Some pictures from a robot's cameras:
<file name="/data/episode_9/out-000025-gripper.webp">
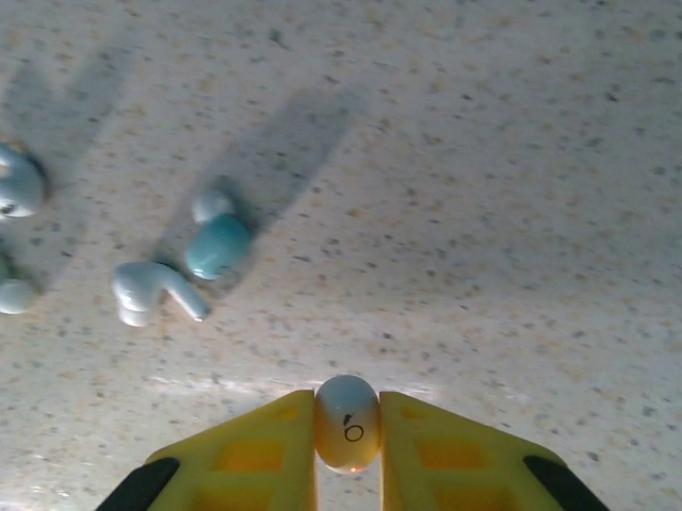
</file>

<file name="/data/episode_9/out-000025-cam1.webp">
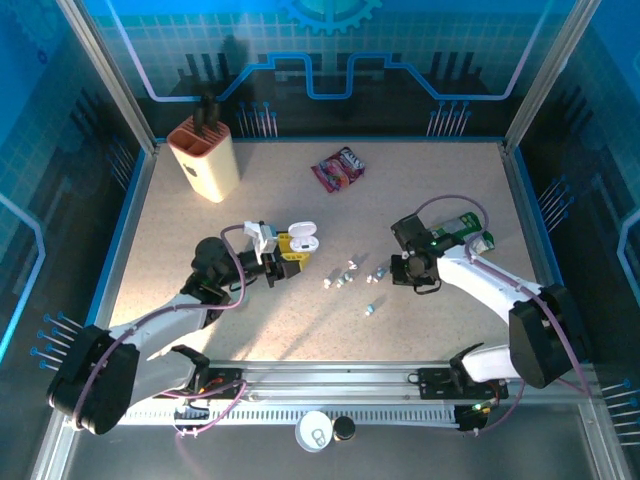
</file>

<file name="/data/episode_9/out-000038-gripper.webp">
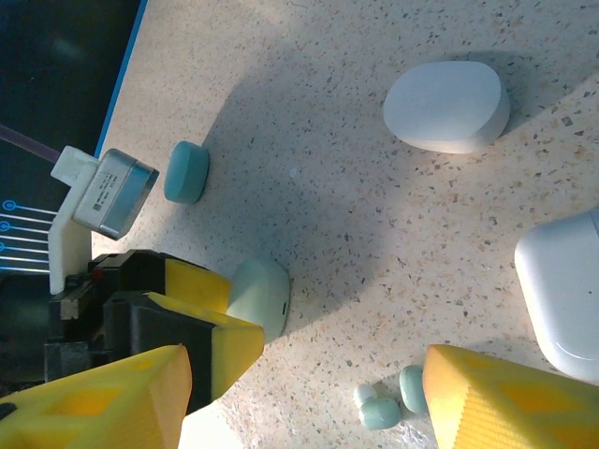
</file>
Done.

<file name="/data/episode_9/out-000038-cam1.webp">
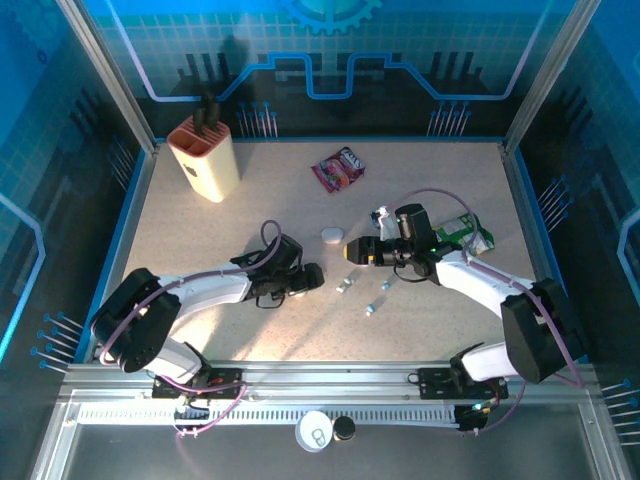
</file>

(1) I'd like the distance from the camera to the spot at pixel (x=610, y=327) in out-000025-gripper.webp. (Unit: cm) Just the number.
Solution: 12.9
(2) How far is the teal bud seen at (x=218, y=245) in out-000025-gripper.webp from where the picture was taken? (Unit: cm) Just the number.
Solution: 12.6
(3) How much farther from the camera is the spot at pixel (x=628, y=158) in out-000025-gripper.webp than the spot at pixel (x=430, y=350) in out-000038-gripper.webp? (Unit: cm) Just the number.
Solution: 3.0
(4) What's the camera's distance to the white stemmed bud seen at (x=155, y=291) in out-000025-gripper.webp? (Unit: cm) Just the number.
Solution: 13.6
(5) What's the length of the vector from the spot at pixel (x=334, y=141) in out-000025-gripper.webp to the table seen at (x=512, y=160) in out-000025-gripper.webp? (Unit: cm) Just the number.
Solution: 5.4
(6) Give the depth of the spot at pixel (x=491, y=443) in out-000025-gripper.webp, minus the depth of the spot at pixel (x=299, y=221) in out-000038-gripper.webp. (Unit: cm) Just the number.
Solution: -19.1
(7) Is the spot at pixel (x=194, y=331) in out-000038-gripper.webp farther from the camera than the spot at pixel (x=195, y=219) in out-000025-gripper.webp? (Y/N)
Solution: Y
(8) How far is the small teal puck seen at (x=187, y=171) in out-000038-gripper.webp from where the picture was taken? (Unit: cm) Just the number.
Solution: 33.4
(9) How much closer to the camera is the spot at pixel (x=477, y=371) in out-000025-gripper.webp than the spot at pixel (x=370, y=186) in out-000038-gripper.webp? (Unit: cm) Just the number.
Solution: 8.6
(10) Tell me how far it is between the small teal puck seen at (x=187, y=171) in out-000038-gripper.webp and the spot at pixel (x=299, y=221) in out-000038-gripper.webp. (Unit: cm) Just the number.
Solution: 13.6
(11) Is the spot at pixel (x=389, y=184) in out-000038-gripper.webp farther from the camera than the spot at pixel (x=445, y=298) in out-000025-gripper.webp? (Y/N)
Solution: Y
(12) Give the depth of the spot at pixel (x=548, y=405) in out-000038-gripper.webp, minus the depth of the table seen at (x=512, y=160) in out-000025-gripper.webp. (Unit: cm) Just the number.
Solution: -5.6
